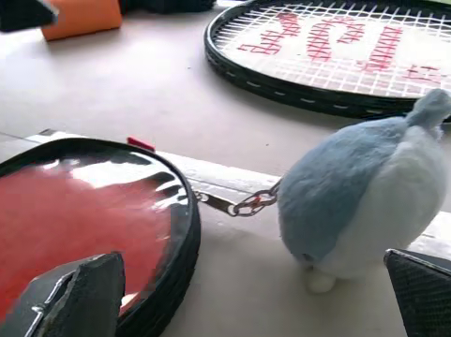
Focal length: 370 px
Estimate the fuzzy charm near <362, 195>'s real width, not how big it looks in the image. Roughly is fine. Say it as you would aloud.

Seventy-three millimetres.

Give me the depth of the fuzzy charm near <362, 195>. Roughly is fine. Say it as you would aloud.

One hundred forty millimetres.

